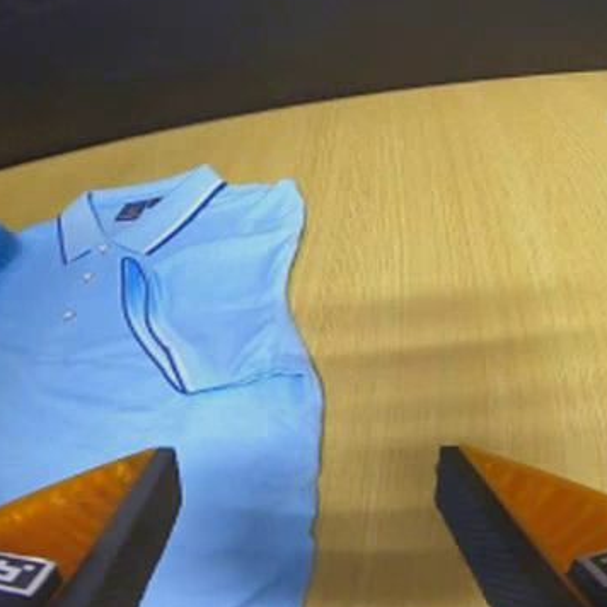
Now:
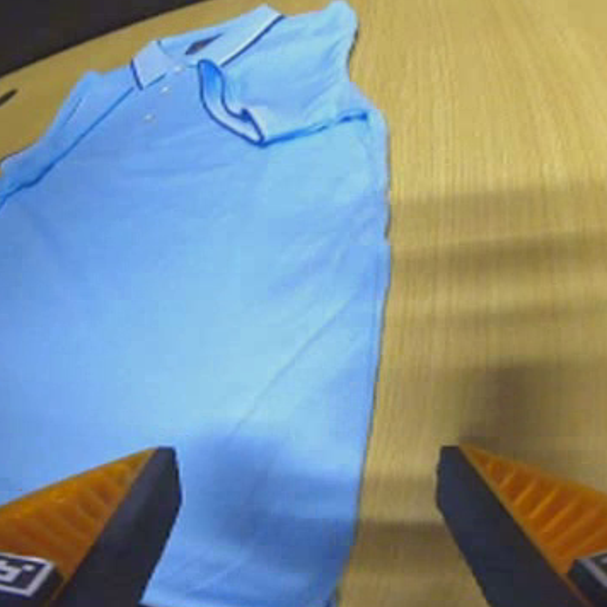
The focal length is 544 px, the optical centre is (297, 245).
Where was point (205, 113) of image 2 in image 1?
[124, 322]
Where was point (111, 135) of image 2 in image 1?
[33, 313]
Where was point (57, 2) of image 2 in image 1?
out of view
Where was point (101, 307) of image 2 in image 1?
hidden
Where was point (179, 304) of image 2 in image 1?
hidden
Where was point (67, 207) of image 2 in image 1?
out of view
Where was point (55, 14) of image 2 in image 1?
out of view
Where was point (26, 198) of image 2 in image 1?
out of view
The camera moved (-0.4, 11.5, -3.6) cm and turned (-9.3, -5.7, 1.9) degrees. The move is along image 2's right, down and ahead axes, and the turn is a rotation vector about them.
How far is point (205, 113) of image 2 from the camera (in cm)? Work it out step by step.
In image 1: (124, 322)
Lens distortion: too large to triangulate
Depth by eye ≈ 42.8 cm
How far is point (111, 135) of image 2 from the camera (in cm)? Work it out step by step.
In image 1: (33, 313)
Lens distortion: too large to triangulate
Depth by eye ≈ 46.7 cm
